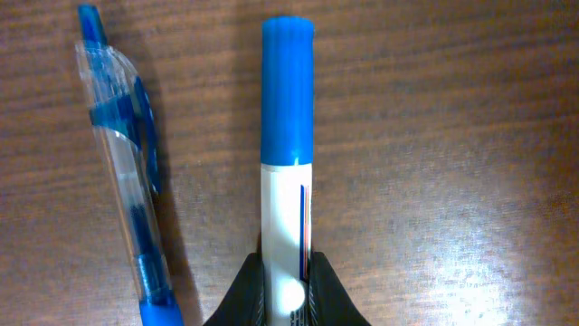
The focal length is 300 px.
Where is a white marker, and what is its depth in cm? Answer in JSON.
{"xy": [288, 31], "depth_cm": 7.6}
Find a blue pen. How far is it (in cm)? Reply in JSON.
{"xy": [118, 100], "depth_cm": 8.5}
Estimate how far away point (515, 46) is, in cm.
9.0
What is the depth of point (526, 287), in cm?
10.2
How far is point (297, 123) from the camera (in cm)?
7.9
